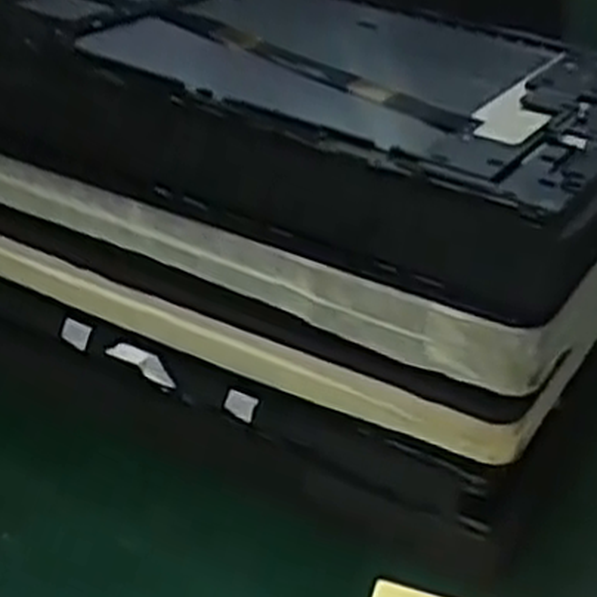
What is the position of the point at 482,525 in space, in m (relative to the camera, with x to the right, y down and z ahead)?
(0.055, 0.068, 0.311)

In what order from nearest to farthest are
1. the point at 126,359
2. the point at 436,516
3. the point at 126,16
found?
the point at 436,516 < the point at 126,359 < the point at 126,16

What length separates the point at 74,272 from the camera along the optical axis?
35.3cm

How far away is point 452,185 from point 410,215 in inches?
0.57

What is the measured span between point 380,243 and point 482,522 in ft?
0.300

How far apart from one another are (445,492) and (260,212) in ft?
0.330

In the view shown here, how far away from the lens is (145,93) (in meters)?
0.321

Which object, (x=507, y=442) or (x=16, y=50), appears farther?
(x=16, y=50)

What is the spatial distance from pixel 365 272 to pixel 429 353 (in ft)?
0.095

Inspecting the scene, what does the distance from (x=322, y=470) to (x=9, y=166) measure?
147 mm

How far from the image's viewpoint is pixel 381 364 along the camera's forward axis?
302 millimetres

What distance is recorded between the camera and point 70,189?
34.2cm

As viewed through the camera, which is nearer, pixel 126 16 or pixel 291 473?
pixel 291 473

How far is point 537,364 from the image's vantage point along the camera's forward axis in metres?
0.284

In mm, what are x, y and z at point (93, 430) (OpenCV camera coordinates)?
(-76, 49, 384)

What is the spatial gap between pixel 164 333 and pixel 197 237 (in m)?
0.037

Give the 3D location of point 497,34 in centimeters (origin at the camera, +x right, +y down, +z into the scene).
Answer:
(7.6, -10.1, 40.2)

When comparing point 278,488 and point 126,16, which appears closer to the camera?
point 278,488

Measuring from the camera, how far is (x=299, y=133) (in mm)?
299

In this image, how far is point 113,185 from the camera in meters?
0.333

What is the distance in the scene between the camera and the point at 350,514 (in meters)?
0.332

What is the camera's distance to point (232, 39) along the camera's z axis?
376 millimetres

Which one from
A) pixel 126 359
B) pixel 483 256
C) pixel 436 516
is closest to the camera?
pixel 483 256
